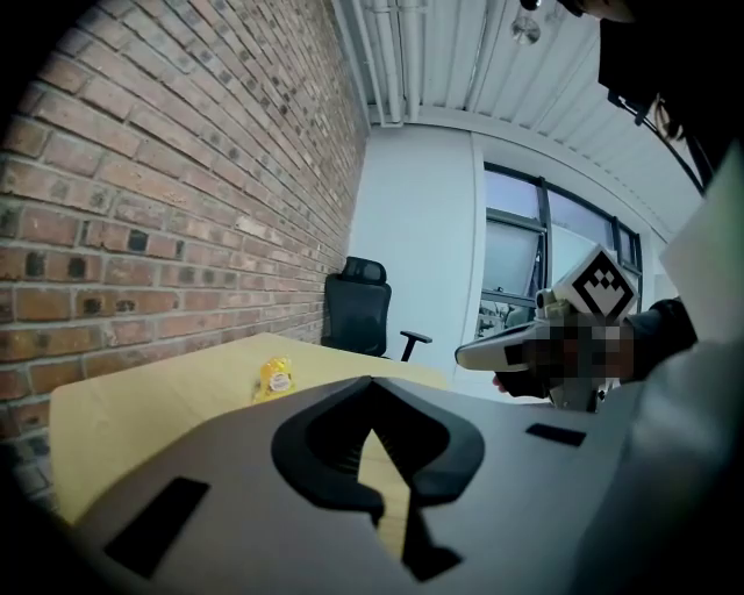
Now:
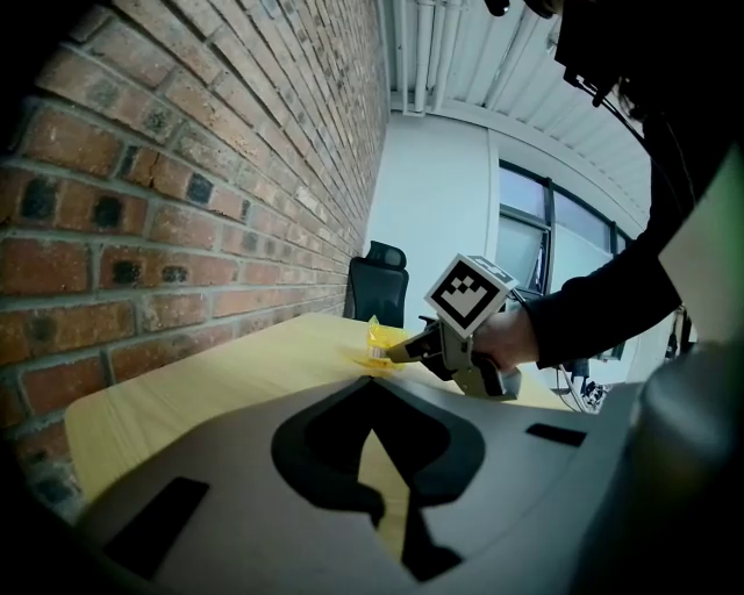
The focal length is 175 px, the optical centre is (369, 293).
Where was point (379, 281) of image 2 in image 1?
[358, 297]
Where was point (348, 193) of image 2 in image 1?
[312, 212]
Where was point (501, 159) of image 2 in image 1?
[487, 162]
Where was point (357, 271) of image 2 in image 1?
[333, 288]
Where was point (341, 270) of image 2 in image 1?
[311, 288]
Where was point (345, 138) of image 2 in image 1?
[300, 160]
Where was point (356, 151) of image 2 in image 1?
[319, 170]
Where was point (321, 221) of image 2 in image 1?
[274, 244]
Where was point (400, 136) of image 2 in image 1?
[380, 149]
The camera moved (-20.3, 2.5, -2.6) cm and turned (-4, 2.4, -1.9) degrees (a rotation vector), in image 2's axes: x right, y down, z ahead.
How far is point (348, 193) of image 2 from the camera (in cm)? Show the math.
Match in image 1: (312, 212)
Lens distortion: too large to triangulate
Depth ≈ 80.2 cm
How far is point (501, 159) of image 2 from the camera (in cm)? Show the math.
Match in image 1: (487, 162)
Lens distortion: too large to triangulate
Depth ≈ 151.9 cm
